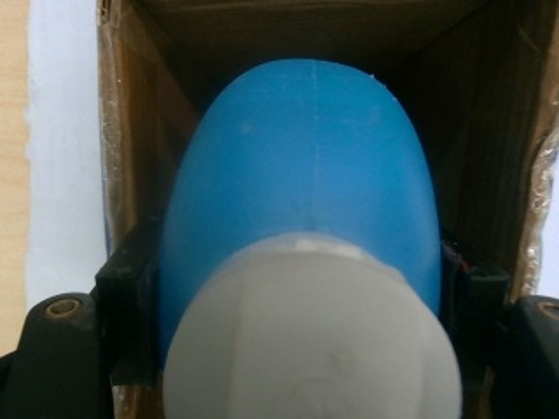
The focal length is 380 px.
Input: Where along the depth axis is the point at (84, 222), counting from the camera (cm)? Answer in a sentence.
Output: The point at (84, 222) lies at roughly 25.8 centimeters from the camera.
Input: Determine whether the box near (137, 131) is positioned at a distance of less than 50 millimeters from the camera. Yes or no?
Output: No
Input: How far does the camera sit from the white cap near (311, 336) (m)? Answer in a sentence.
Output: The depth of the white cap near (311, 336) is 0.052 meters.
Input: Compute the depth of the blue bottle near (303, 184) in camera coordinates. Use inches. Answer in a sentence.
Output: Looking through the camera, the blue bottle near (303, 184) is about 2.7 inches away.
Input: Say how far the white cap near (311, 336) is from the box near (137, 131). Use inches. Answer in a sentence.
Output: The 3D distance between the white cap near (311, 336) and the box near (137, 131) comes to 2.7 inches.
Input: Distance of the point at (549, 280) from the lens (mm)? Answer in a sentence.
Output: The estimated depth of the point at (549, 280) from the camera is 258 millimeters.
